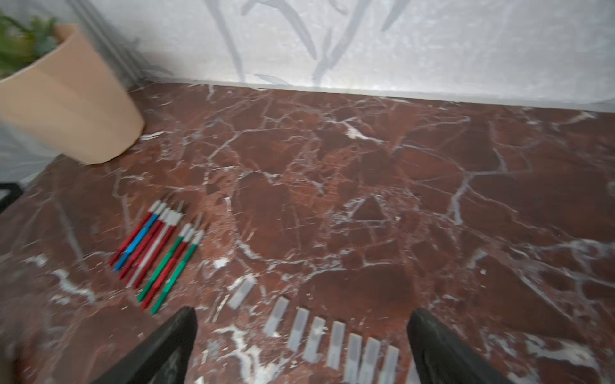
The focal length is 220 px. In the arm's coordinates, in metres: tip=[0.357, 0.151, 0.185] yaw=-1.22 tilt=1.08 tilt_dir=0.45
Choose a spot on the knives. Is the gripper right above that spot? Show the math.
Knives: pixel (156, 252)
Going straight down, the gripper lands at: (330, 338)
Error right in the picture ≈ -0.255 m
Error up in the picture ≈ 0.104 m
Picture right, in the arm's axes = (cos(yaw), sin(yaw)) = (cos(-1.22), sin(-1.22)) = (0.344, -0.939)
Picture up, in the arm's axes = (-sin(yaw), cos(yaw)) = (0.939, 0.344)
Move = error right * picture right + error up * picture up = -0.255 * (0.344, -0.939) + 0.104 * (0.939, 0.344) = (0.010, 0.275) m
Goal = tip + move = (0.357, 0.151) + (0.010, 0.275) = (0.367, 0.426) m
Length of the move = sqrt(0.010^2 + 0.275^2) = 0.275 m
Lined up (within 0.02 m)? 0.275 >= 0.02, so no
